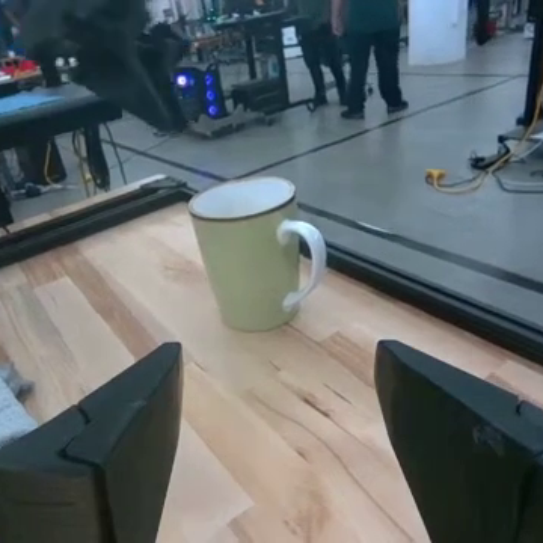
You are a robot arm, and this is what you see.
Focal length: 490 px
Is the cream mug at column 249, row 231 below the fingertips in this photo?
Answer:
No.
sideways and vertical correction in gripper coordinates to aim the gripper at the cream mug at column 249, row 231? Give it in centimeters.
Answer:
0.2 centimeters right, then 5.0 centimeters down.
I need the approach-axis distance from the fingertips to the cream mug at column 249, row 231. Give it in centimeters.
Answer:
28.1 centimeters.
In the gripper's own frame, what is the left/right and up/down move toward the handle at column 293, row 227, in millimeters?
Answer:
37 millimeters right, then 47 millimeters down.
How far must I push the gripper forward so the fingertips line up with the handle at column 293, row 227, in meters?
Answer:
0.285 meters.
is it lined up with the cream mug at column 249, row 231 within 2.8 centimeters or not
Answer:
No.
